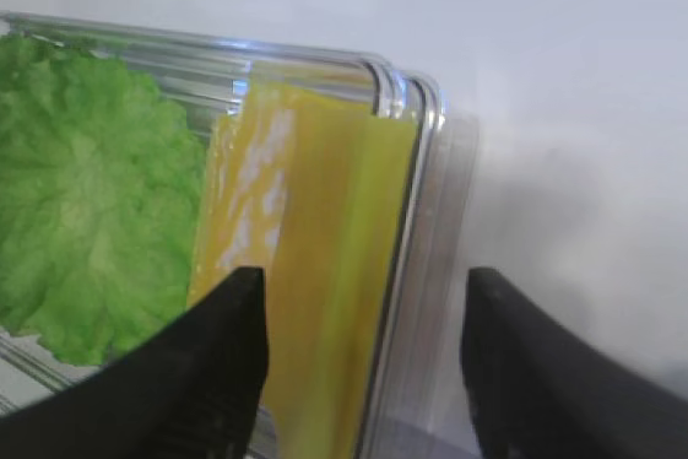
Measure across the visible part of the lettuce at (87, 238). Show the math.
Actual size: about 12.1 cm
Edge pixels: (87, 50), (87, 363)
Apparent size = 363 - 50 = 313 px
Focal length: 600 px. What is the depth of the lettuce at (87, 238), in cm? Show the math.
Depth = focal length * actual size / apparent size = 600 * 12.1 / 313 = 23.2 cm
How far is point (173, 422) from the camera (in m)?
0.067
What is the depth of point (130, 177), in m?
0.227
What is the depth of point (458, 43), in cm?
19.5
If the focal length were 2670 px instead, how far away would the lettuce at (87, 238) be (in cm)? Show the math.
Depth = focal length * actual size / apparent size = 2670 * 12.1 / 313 = 103.2 cm
